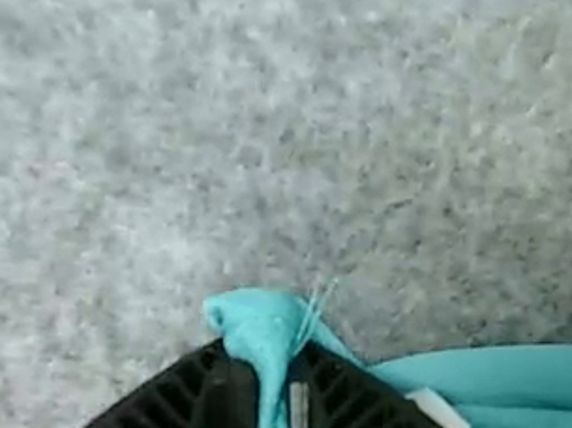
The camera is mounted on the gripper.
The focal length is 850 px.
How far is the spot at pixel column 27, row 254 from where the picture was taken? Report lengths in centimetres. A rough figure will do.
12
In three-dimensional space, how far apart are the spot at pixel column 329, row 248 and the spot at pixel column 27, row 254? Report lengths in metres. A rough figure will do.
0.04
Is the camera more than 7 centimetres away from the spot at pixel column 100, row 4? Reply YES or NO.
YES
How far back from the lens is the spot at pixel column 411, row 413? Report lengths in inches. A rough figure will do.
4
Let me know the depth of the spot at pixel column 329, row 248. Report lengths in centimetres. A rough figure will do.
12
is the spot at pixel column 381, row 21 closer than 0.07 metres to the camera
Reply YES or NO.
NO
